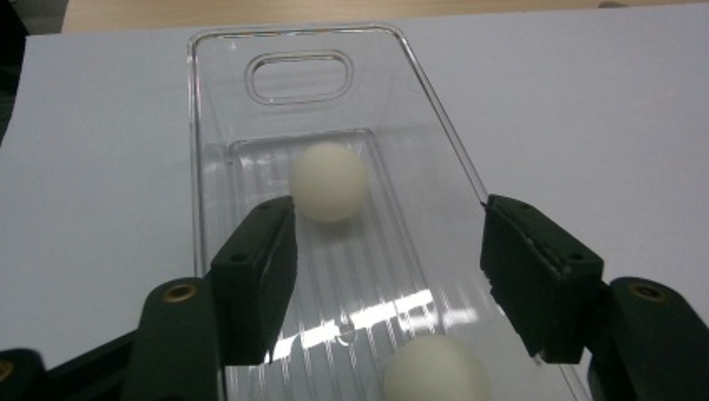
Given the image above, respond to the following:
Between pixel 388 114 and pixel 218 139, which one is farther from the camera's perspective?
pixel 388 114

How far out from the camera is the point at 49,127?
0.696 ft

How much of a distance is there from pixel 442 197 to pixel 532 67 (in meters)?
0.16

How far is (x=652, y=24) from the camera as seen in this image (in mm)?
351

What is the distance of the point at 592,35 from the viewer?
1.077ft

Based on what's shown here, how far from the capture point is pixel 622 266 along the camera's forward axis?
0.674 ft

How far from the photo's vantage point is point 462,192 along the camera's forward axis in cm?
21.9

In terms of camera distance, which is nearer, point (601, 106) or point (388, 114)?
point (388, 114)

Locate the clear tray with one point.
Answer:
(201,167)

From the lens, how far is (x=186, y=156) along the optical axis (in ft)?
0.70

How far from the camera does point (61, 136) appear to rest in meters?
0.21

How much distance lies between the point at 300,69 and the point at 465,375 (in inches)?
8.59

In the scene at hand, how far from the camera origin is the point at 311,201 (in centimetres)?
17.8

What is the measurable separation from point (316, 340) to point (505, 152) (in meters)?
0.17

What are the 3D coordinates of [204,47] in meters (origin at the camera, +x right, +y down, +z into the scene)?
(-0.066, -0.068, 0.161)

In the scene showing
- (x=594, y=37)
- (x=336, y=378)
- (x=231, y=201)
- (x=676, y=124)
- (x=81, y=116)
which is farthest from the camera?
(x=594, y=37)

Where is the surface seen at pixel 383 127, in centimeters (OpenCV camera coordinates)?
(2.0, -4.8, 23.9)

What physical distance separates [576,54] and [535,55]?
4.1cm
